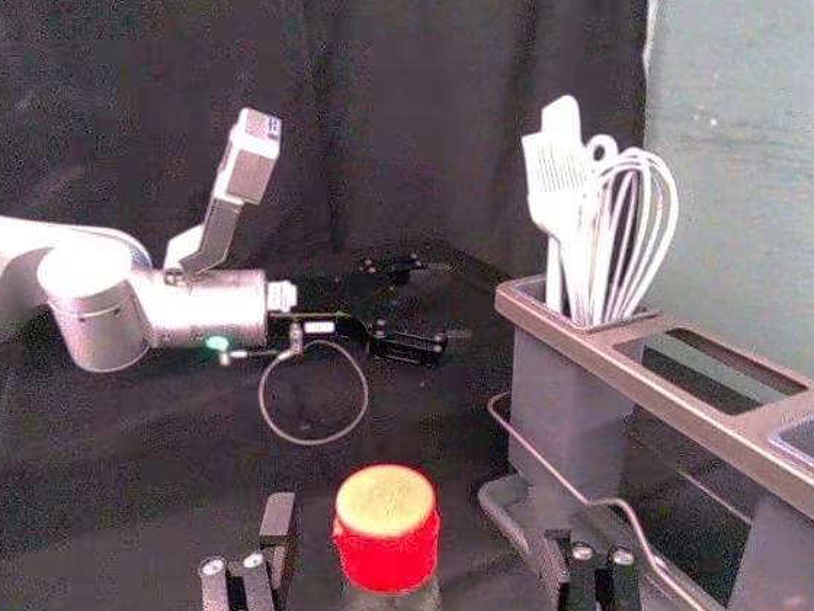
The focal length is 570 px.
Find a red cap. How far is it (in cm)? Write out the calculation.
Position in the image: (388, 522)
Opposite edges: (386, 464), (386, 591)
Size in pixels = 591 - 464 = 127 px
Real size ≈ 3.4 cm
Distance = focal length × real size / size in pixels = 570 × 3.4 / 127 = 15.3 cm
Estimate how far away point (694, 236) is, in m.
0.835
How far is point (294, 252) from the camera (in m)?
0.857
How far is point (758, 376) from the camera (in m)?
0.246
